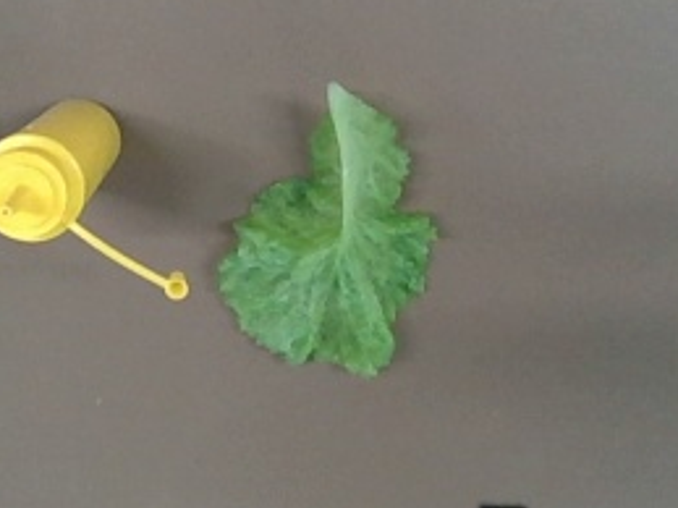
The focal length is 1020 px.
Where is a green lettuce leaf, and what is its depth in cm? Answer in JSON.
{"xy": [320, 273], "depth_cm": 57.0}
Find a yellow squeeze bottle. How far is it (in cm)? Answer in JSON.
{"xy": [43, 174], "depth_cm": 42.3}
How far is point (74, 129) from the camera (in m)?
0.49
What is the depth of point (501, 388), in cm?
60.3
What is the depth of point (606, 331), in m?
0.59
